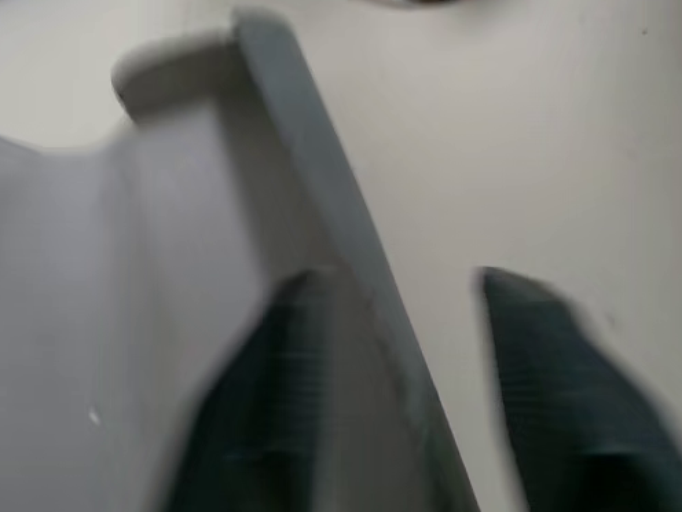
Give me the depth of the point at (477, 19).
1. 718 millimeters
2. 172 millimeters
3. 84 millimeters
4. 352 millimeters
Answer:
2. 172 millimeters
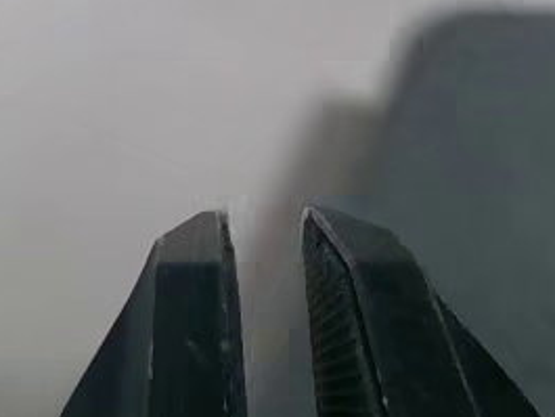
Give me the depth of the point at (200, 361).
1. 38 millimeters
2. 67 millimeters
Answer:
2. 67 millimeters
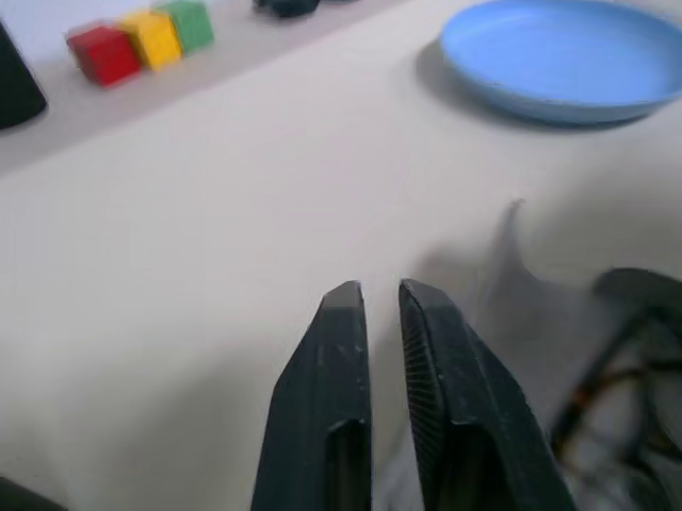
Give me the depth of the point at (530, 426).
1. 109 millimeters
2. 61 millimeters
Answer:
2. 61 millimeters
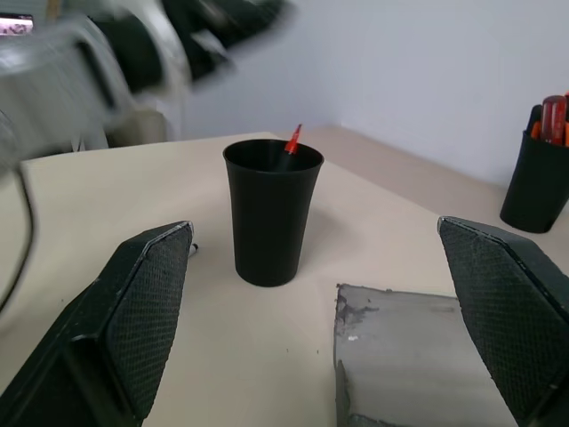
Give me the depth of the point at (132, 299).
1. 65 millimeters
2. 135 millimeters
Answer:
1. 65 millimeters
